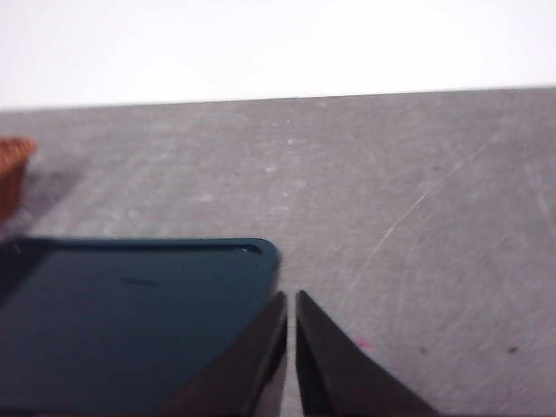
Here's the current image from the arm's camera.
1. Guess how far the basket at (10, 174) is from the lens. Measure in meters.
Close to 0.414 meters.
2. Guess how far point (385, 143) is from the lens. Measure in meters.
Close to 0.525 meters.
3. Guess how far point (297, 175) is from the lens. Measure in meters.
Close to 0.469 meters.
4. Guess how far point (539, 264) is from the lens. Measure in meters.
Close to 0.310 meters.
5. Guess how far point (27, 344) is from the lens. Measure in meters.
Close to 0.288 meters.
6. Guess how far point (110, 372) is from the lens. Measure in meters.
Close to 0.261 meters.
